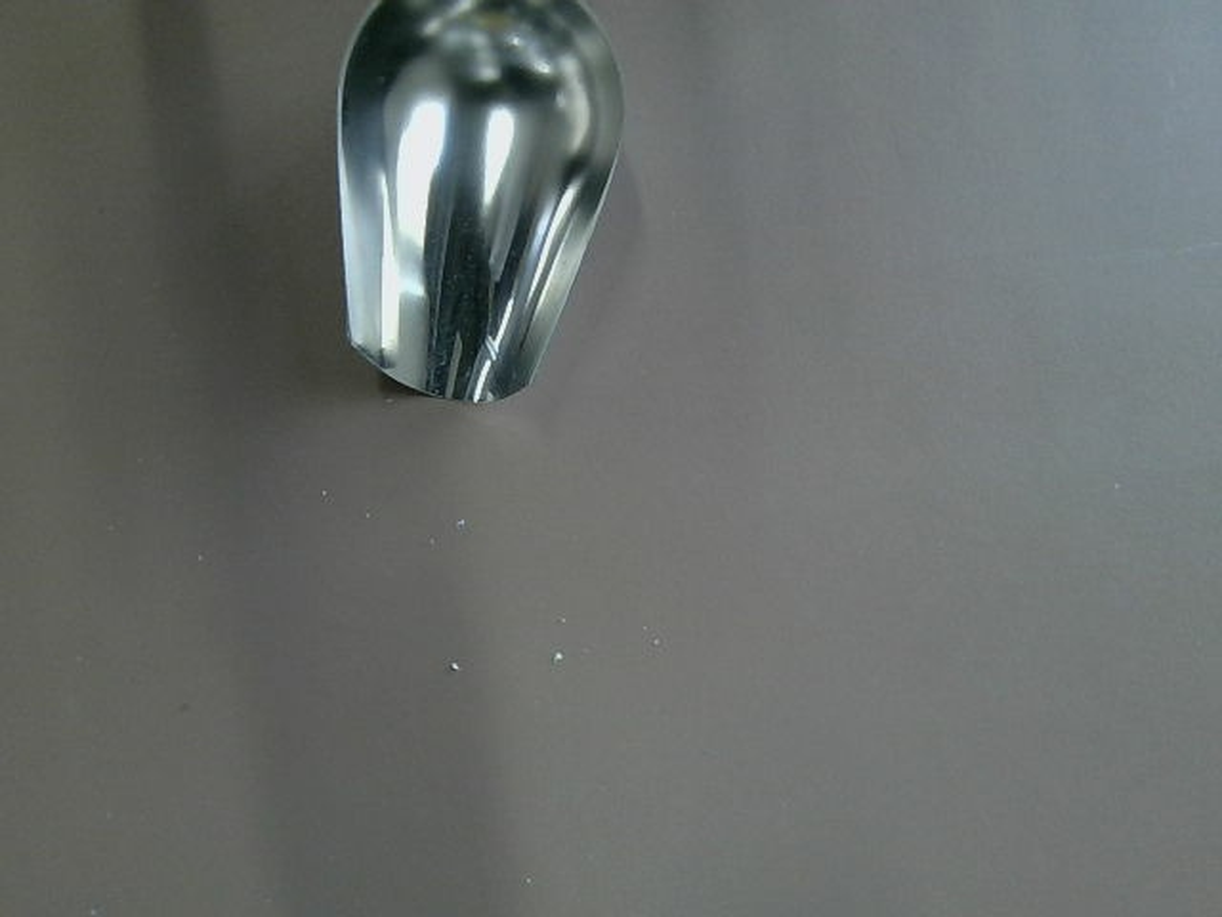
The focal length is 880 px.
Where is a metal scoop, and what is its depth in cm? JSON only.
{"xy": [482, 106], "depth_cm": 30.9}
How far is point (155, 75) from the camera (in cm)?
33.7
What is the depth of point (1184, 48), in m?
0.332
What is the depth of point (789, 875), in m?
0.338
